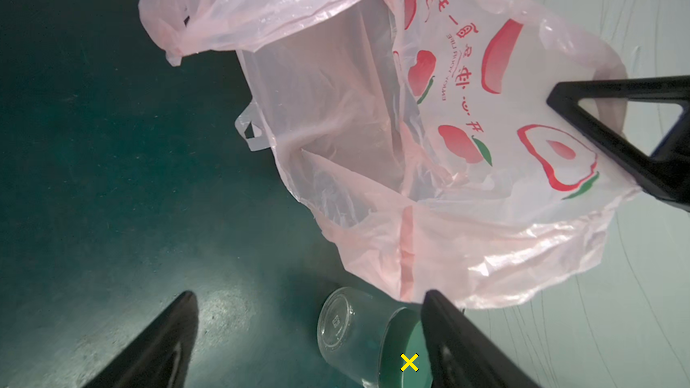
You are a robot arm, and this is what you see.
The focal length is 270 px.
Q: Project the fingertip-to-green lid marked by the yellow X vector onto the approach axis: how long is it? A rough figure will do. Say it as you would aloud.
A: Three inches.
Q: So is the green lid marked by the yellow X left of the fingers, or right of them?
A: Right.
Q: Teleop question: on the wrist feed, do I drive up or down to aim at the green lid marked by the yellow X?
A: Down.
